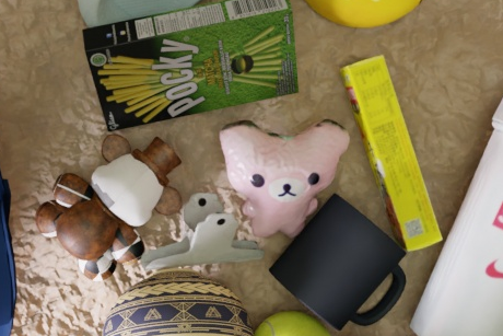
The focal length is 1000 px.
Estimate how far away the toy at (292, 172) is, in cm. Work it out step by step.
Edges: (219, 142), (349, 142)
Physical size ~ 9.9 cm
Size in the image = 349 - 219 = 130 px
Distance from the camera = focal length * physical size / size in the image = 1000 * 9.9 / 130 = 76.2 cm
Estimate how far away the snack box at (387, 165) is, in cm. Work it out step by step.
Edges: (361, 60), (422, 249)
Physical size ~ 15.1 cm
Size in the image = sqrt((422 - 361)**2 + (249 - 60)**2) = 199 px
Distance from the camera = focal length * physical size / size in the image = 1000 * 15.1 / 199 = 75.9 cm
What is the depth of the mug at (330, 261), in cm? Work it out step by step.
Edges: (300, 231), (392, 307)
Physical size ~ 9.1 cm
Size in the image = sqrt((392 - 300)**2 + (307 - 231)**2) = 119 px
Distance from the camera = focal length * physical size / size in the image = 1000 * 9.1 / 119 = 76.5 cm
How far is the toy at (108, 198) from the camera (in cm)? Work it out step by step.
Edges: (171, 146), (67, 252)
Physical size ~ 11.2 cm
Size in the image = sqrt((171 - 67)**2 + (252 - 146)**2) = 148 px
Distance from the camera = focal length * physical size / size in the image = 1000 * 11.2 / 148 = 75.7 cm
